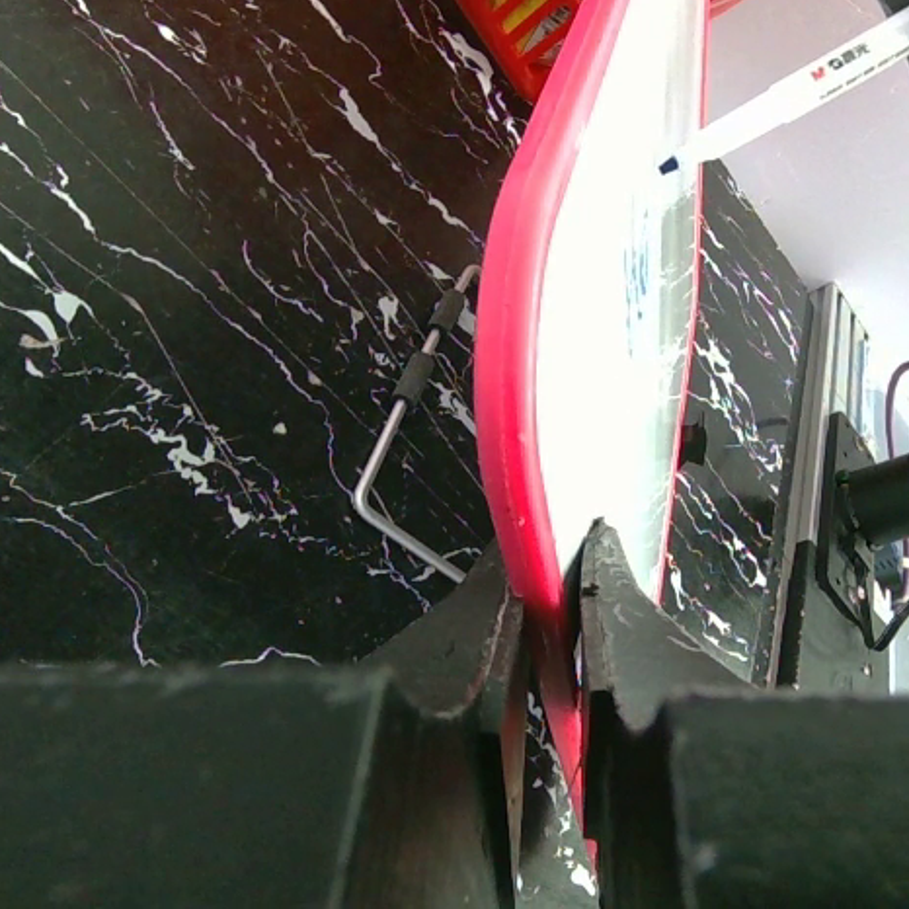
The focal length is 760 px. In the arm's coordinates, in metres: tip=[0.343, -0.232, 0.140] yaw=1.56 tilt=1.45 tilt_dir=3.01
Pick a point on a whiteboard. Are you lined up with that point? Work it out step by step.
Whiteboard: at (605, 363)
Spot straight below the gripper: (549, 546)
Gap right in the image: about -0.008 m (measured parallel to the ground, though from here the point appears right of the landing spot)
Gap up in the image: about 0.028 m
Image right, in the arm's axes = (cos(yaw), sin(yaw)) = (cos(1.56), sin(1.56)) = (0.011, 1.000)
Image up, in the arm's axes = (-sin(yaw), cos(yaw)) = (-1.000, 0.011)
Move = gap right * image right + gap up * image up = -0.008 * (0.011, 1.000) + 0.028 * (-1.000, 0.011) = (-0.028, -0.008) m
Target = tip + move = (0.343, -0.232) + (-0.028, -0.008) = (0.315, -0.240) m
Length of the move = sqrt((-0.028)^2 + (-0.008)^2) = 0.029 m
Lined up (within 0.02 m)? 0.029 >= 0.02, so no
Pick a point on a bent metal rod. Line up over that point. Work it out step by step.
Bent metal rod: at (414, 377)
Spot straight below the gripper: (549, 546)
Gap right in the image: about 0.044 m (measured parallel to the ground, though from here the point appears left of the landing spot)
Gap up in the image: about 0.130 m
Image right, in the arm's axes = (cos(yaw), sin(yaw)) = (cos(1.56), sin(1.56)) = (0.011, 1.000)
Image up, in the arm's axes = (-sin(yaw), cos(yaw)) = (-1.000, 0.011)
Move = gap right * image right + gap up * image up = 0.044 * (0.011, 1.000) + 0.130 * (-1.000, 0.011) = (-0.130, 0.045) m
Target = tip + move = (0.343, -0.232) + (-0.130, 0.045) = (0.213, -0.187) m
Length of the move = sqrt((-0.130)^2 + 0.045^2) = 0.138 m
Lined up before the move (within 0.02 m)? 0.138 >= 0.02, so no
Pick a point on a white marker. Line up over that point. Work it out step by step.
White marker: at (812, 80)
Spot straight below the gripper: (549, 546)
Gap right in the image: about 0.028 m
Gap up in the image: about 0.113 m
Image right, in the arm's axes = (cos(yaw), sin(yaw)) = (cos(1.56), sin(1.56)) = (0.011, 1.000)
Image up, in the arm's axes = (-sin(yaw), cos(yaw)) = (-1.000, 0.011)
Move = gap right * image right + gap up * image up = 0.028 * (0.011, 1.000) + 0.113 * (-1.000, 0.011) = (-0.113, 0.029) m
Target = tip + move = (0.343, -0.232) + (-0.113, 0.029) = (0.230, -0.203) m
Length of the move = sqrt((-0.113)^2 + 0.029^2) = 0.117 m
Lined up before the move (within 0.02 m)? 0.117 >= 0.02, so no
